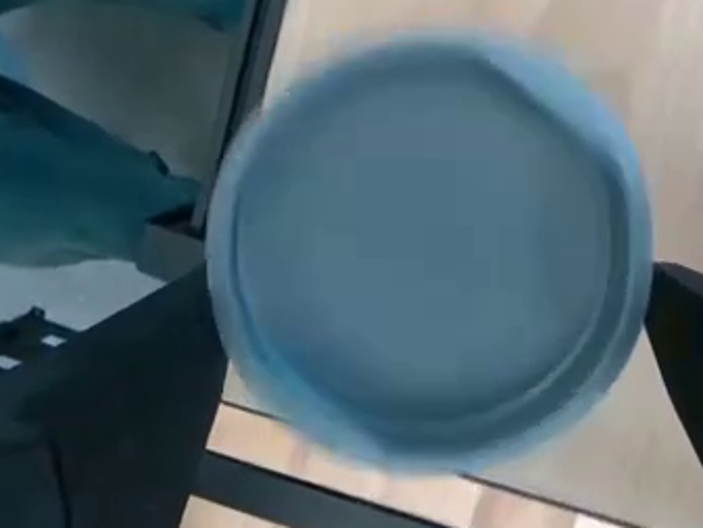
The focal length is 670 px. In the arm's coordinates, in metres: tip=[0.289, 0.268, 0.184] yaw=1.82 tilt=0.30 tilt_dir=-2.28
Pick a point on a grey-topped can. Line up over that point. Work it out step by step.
Grey-topped can: pixel (432, 251)
Spot straight below the gripper: (451, 284)
Error right in the picture: about -0.002 m
Error up in the picture: about 0.007 m
Picture right, in the arm's axes = (cos(yaw), sin(yaw)) = (cos(1.82), sin(1.82)) = (-0.247, 0.969)
Picture up, in the arm's axes = (-sin(yaw), cos(yaw)) = (-0.969, -0.247)
Move = error right * picture right + error up * picture up = -0.002 * (-0.247, 0.969) + 0.007 * (-0.969, -0.247) = (-0.006, -0.004) m
Target = tip + move = (0.289, 0.268) + (-0.006, -0.004) = (0.283, 0.264) m
Distance to move = sqrt((-0.006)^2 + (-0.004)^2) = 0.007 m
Lined up already (within 0.02 m)? 0.007 < 0.02, so yes
